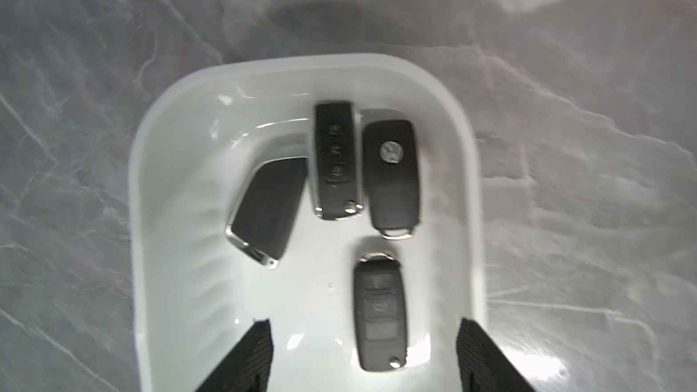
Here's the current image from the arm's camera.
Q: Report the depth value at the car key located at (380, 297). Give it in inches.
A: 7 inches.
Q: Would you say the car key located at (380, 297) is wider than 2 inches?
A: No.
